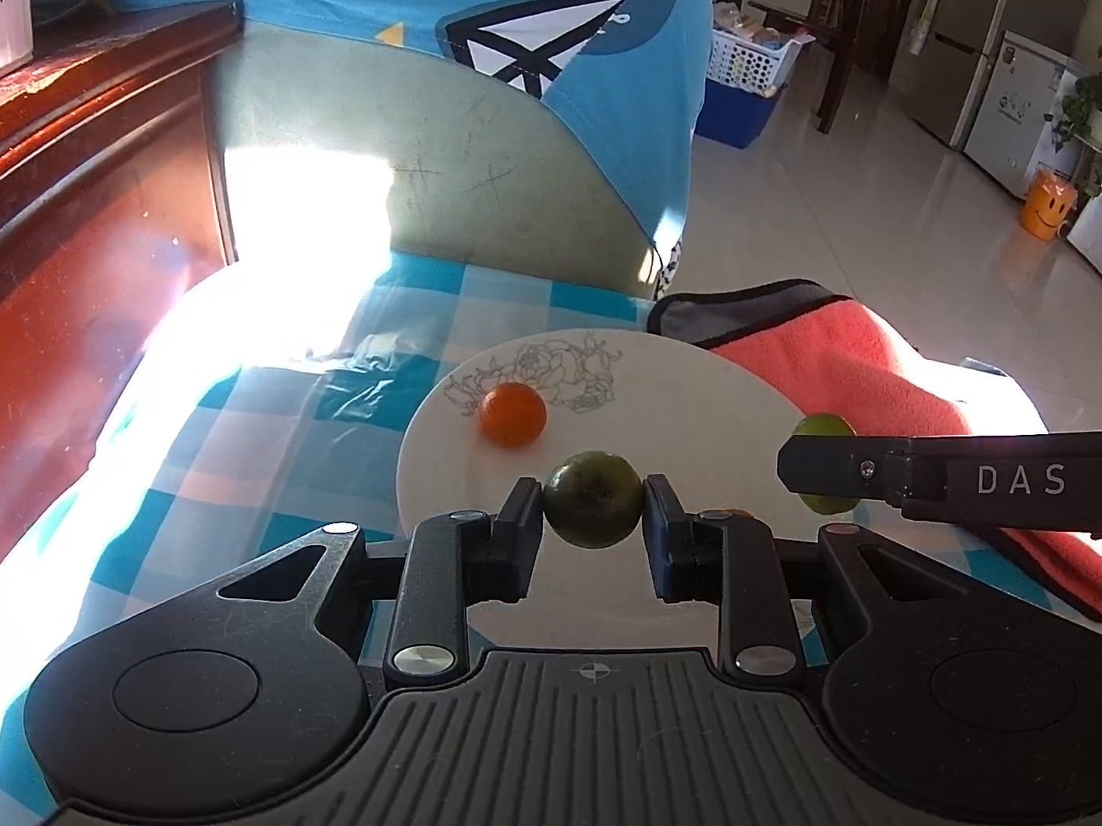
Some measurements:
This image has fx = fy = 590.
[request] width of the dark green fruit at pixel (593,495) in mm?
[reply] 25
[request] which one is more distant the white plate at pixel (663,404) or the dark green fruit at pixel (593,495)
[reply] white plate
